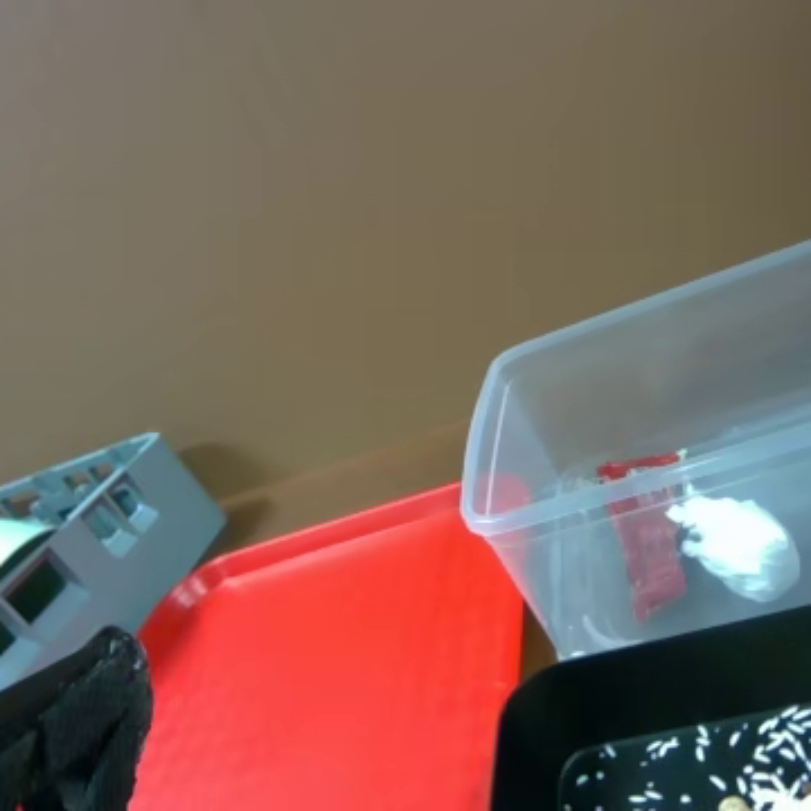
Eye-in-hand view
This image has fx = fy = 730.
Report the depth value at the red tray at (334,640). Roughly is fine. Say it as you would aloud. forty-four centimetres
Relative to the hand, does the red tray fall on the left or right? left
